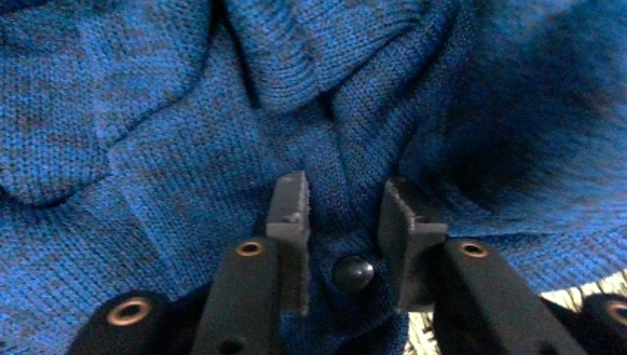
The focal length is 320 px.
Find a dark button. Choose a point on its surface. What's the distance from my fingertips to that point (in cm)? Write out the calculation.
Where the fingertips would meet: pixel (341, 199), depth ≈ 11.4 cm
Dark button: pixel (352, 271), depth ≈ 10.3 cm
Ahead = object depth - fingertip depth = 10.3 - 11.4 = -1.1 cm
Right of the fingertips ≈ 0.3 cm
Down from the fingertips ≈ 2.2 cm
Straight-line distance = √(ahead² + right² + down²) = √((-1.1)² + 0.3² + 2.2²) = 2.5 cm
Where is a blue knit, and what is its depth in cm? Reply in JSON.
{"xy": [148, 148], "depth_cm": 9.2}
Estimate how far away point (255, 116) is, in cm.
9.4
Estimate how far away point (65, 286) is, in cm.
8.9
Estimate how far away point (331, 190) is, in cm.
10.3
